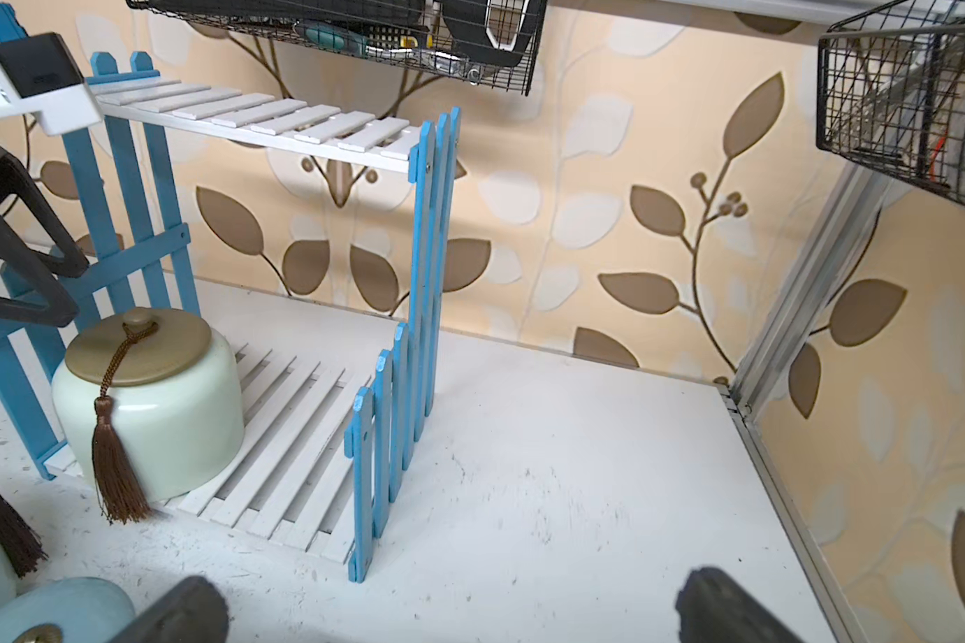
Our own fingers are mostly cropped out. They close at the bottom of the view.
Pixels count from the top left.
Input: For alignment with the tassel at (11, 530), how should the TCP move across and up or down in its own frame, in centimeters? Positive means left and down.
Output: (29.4, 16.3)
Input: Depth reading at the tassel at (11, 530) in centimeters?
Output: 31.6
